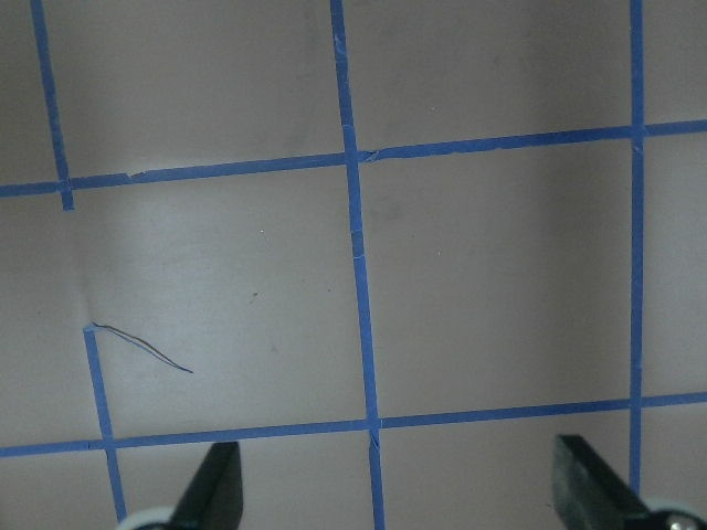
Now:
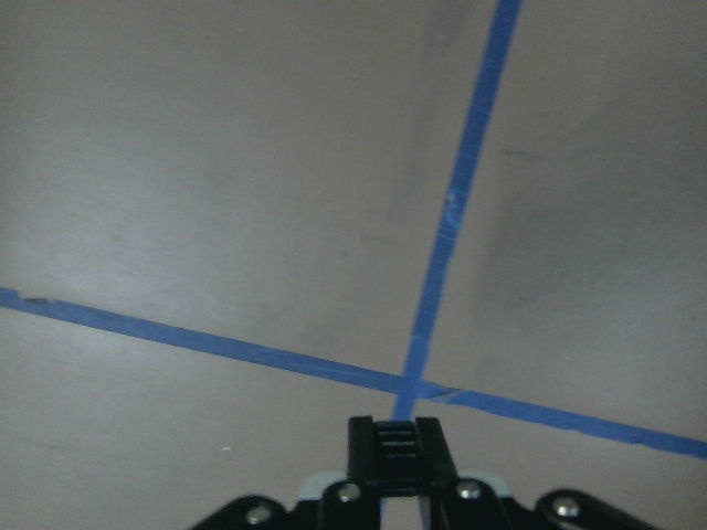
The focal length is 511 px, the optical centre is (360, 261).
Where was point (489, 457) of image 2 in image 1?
[413, 186]
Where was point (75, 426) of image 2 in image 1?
[177, 245]
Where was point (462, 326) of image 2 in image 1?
[367, 110]
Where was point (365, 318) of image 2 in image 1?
[313, 124]
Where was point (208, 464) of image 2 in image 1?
[256, 244]
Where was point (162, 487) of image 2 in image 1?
[235, 269]
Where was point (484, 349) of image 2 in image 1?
[384, 120]
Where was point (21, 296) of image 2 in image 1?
[129, 175]
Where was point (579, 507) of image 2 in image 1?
on the gripper
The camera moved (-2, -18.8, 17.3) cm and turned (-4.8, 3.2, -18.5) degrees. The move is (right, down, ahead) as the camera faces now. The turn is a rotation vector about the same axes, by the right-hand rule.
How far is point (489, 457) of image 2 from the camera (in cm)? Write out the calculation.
Match in image 1: (413, 186)
Lens distortion: small
With the camera's turn undone = (413, 186) rotated by (4.8, -3.2, 18.5) degrees = (413, 159)
Parallax in y = 159 - 457 = -298 px
Pixels from centre = 159 - 261 = -102 px
Depth = (focal length * move down - pixels from centre * move ahead) / parallax = (511 * (-18.8) - (-102) * 17.3) / (-298) = (-9606.8 - (-1764.6)) / (-298) = -7842.2 / (-298) = 26.3 cm
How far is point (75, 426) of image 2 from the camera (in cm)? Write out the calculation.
Match in image 1: (177, 245)
Lens distortion: small
With the camera's turn undone = (177, 245) rotated by (4.8, -3.2, 18.5) degrees = (164, 138)
Parallax in y = 138 - 426 = -288 px
Pixels from centre = 138 - 261 = -123 px
Depth = (focal length * move down - pixels from centre * move ahead) / parallax = (511 * (-18.8) - (-123) * 17.3) / (-288) = (-9606.8 - (-2127.9)) / (-288) = -7478.9 / (-288) = 26.0 cm
